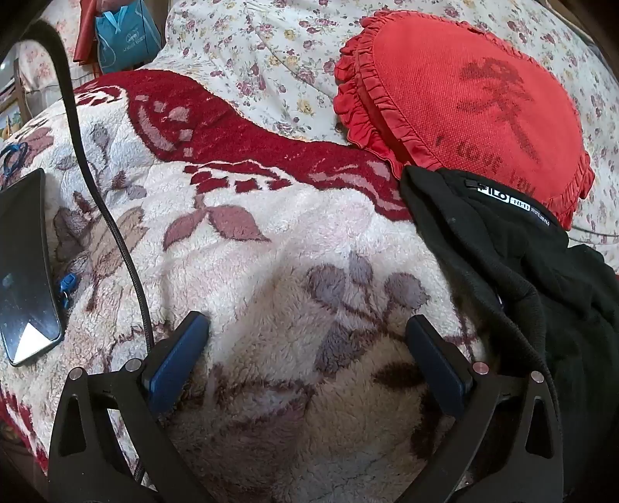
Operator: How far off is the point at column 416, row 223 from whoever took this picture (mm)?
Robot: Relative to the camera, the point at column 416, row 223 sits at a depth of 168 mm.
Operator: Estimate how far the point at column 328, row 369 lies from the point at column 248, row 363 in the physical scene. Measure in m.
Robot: The actual distance between the point at column 248, row 363 and the point at column 328, row 369 is close to 0.034 m.
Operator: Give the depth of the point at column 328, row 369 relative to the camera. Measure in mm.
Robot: The camera sees the point at column 328, row 369 at a depth of 94 mm.
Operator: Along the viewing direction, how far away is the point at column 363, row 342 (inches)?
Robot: The depth of the point at column 363, row 342 is 4.1 in.
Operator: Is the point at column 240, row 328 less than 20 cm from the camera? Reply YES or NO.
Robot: YES.
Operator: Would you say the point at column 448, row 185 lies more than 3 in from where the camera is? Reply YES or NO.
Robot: YES.
